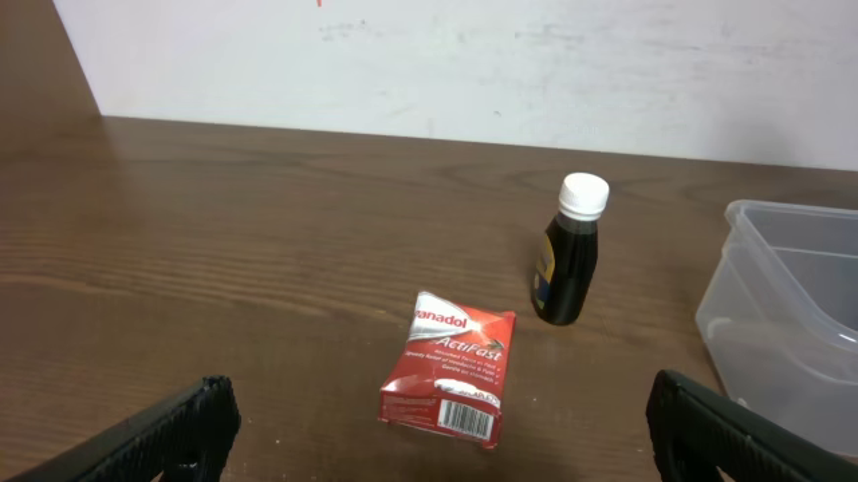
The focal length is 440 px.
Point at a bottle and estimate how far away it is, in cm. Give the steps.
Pixel: (570, 243)
Endpoints: (543, 240), (597, 256)
Apparent size = √((597 − 543)² + (256 − 240)²) = 56 px
Actual size ≈ 3.7 cm
Depth = focal length × actual size ÷ apparent size = 440 × 3.7 ÷ 56 = 29.1 cm
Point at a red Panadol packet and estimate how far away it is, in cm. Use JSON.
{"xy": [443, 390], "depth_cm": 24.1}
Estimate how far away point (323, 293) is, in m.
0.35
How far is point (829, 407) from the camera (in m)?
0.22
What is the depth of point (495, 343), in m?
0.26
